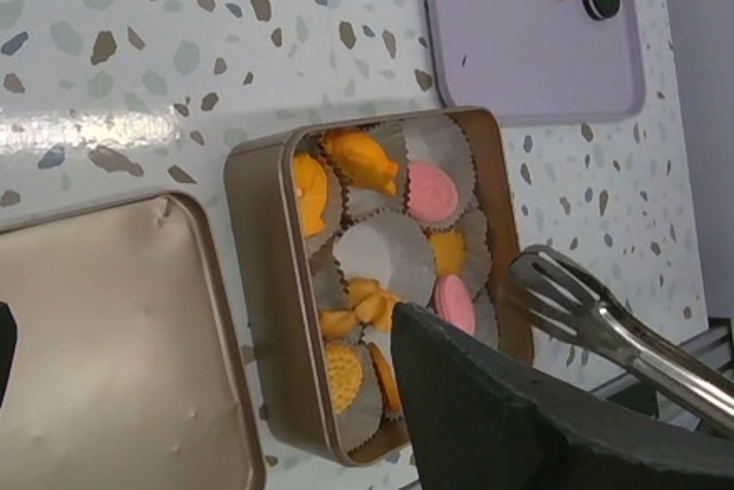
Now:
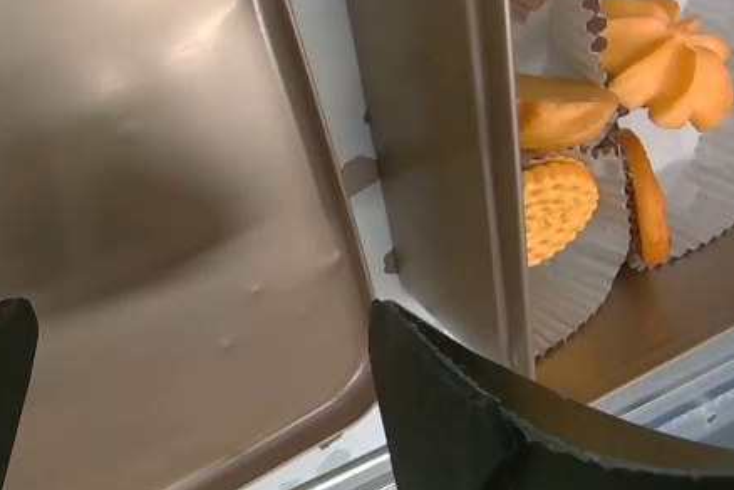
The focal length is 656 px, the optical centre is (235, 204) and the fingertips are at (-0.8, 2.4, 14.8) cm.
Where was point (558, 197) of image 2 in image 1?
[342, 366]
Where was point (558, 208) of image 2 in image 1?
[344, 374]
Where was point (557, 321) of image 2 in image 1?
[352, 441]
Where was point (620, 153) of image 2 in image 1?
[368, 348]
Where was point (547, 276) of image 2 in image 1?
[345, 421]
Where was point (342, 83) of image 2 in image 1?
[239, 307]
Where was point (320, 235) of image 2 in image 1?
[227, 390]
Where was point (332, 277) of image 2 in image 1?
[232, 416]
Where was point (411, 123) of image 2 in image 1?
[264, 333]
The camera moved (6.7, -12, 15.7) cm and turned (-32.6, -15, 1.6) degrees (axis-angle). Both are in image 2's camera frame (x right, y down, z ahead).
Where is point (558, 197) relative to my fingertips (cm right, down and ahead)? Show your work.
In image 1: (342, 366)
Lens distortion: small
With the camera's turn undone = (342, 366) rotated by (32.6, 15, -1.6) degrees = (541, -30)
Parallax in y = -30 − 197 = -227 px
Pixels from centre = -30 − 204 = -234 px
Depth = (focal length × move down − pixels from centre × move ahead) / parallax = (656 × (-12) − (-234) × 15.7) / (-227) = (-7872 − (-3673.8)) / (-227) = -4198.2 / (-227) = 18.5 cm
Right of the camera = (x − centre x) × depth / focal length = (558 − 235) × 18.5 / 656 = 9.1 cm
Down from the camera = (y − centre y) × depth / focal length = (197 − 204) × 18.5 / 656 = -0.2 cm
From the fingertips = (right, down, depth) − fingertips = (9.1, -0.2, 18.5) − (-0.8, 2.4, 14.8) = (9.9, -2.6, 3.7) cm
Between the fingers? no
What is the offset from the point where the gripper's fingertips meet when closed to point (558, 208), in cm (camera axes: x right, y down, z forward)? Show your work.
In image 1: (344, 374)
Lens distortion: small
With the camera's turn undone = (344, 374) rotated by (32.6, 15, -1.6) degrees = (542, -21)
Parallax in y = -21 − 208 = -229 px
Pixels from centre = -21 − 204 = -225 px
Depth = (focal length × move down − pixels from centre × move ahead) / parallax = (656 × (-12) − (-225) × 15.7) / (-229) = (-7872 − (-3532.5)) / (-229) = -4339.5 / (-229) = 18.9 cm
Right of the camera = (x − centre x) × depth / focal length = (558 − 235) × 18.9 / 656 = 9.3 cm
Down from the camera = (y − centre y) × depth / focal length = (208 − 204) × 18.9 / 656 = 0.1 cm
From the fingertips = (right, down, depth) − fingertips = (9.3, 0.1, 18.9) − (-0.8, 2.4, 14.8) = (10.1, -2.3, 4.1) cm
Between the fingers? no
